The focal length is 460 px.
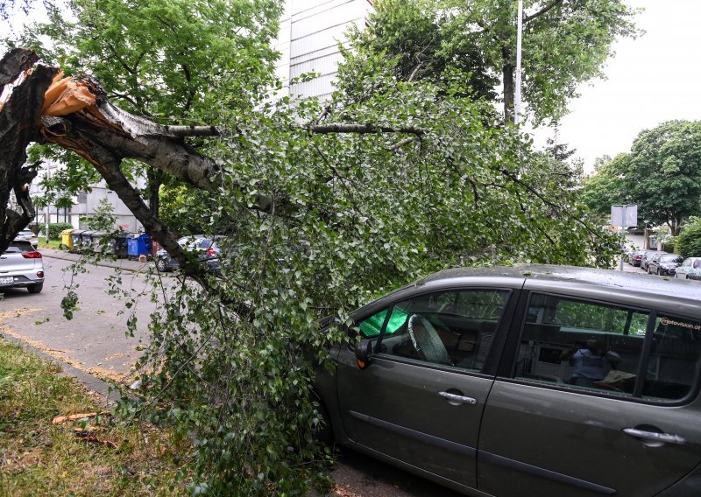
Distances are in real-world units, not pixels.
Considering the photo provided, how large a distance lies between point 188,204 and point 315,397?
2198 millimetres

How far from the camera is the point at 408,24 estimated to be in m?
17.7

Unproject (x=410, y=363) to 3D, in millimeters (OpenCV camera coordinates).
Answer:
(400, 767, 3037)

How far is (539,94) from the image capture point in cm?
1888

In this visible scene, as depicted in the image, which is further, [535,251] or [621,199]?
[621,199]

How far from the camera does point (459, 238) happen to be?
460cm

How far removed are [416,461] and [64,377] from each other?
157 inches

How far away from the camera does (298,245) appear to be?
10.0ft

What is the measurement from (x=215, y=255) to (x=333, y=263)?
1107 millimetres

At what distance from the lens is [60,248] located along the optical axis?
404cm

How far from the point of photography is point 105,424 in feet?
11.6

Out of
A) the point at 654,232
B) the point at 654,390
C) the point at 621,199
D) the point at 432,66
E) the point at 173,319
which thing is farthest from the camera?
the point at 654,232

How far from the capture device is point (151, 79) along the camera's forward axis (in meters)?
8.19

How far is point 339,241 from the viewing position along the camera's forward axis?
10.00ft

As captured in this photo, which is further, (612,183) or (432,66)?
(612,183)

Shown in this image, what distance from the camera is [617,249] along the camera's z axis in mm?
4719

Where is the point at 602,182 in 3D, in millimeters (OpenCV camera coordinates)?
(24327, -6388, 44062)

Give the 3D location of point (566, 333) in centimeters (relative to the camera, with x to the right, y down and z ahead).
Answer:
(120, 47, 253)

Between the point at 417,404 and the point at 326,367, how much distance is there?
63 centimetres

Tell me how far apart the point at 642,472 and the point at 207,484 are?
2.17m

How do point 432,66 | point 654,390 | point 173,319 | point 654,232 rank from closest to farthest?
point 654,390 → point 173,319 → point 432,66 → point 654,232

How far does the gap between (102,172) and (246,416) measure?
2.24 metres

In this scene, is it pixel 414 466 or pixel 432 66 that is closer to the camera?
pixel 414 466
